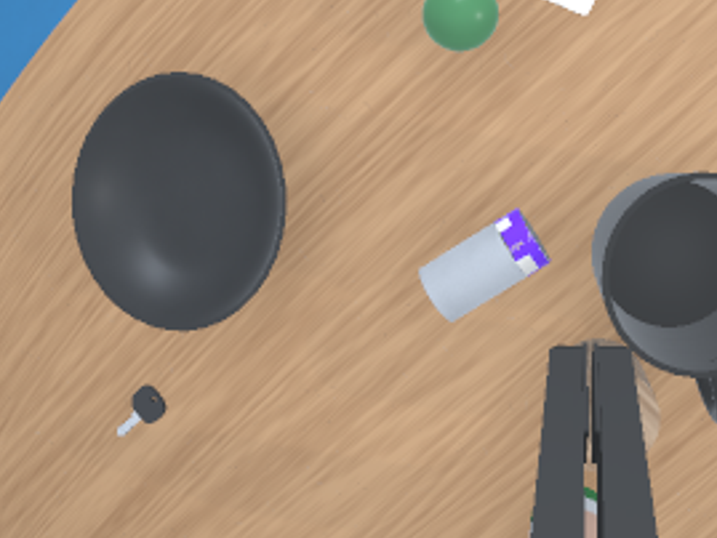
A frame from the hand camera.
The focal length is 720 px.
The bowl at (179,201) nearer to the lens than the battery at (483,265)?
no

The spot at pixel (107,440) nearer to the lens than the ball at (459,14)?
no

The spot at pixel (339,233) nearer to the lens than the mug at (699,275)?
no

The spot at pixel (214,201) nearer to the lens than the spot at pixel (657,153)?
no

The spot at pixel (174,499) nearer to the lens than the spot at pixel (470,182)?
no

In the actual world, the spot at pixel (225,432) is how far from the mug at (699,275)? Measure in m.
0.298

